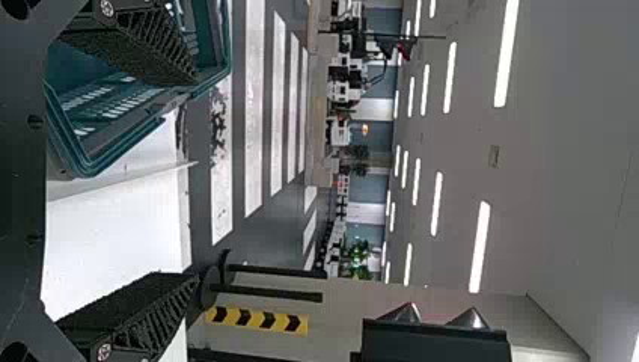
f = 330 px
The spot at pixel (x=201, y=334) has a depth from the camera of 245 cm.
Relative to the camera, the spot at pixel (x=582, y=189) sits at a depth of 232 cm.
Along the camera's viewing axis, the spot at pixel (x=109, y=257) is 47 cm out.
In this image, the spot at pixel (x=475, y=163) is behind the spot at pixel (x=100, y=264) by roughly 401 cm.
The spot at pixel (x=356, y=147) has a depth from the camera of 1298 cm.
